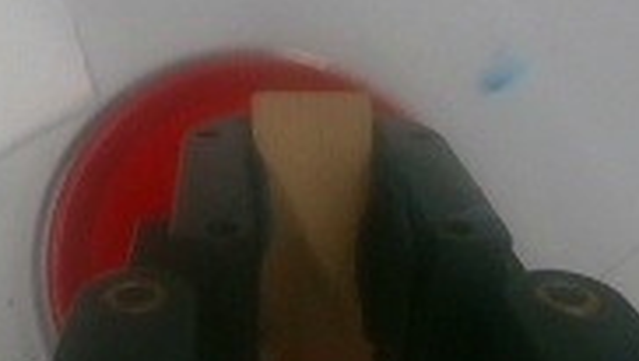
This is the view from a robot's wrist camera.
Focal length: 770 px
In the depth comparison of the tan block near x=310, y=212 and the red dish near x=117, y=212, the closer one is the tan block.
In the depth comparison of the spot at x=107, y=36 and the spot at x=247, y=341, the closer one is the spot at x=247, y=341.
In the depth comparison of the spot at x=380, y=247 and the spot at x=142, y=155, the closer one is the spot at x=380, y=247.
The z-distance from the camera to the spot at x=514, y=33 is 17.5 cm.
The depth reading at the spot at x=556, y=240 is 16.5 cm.
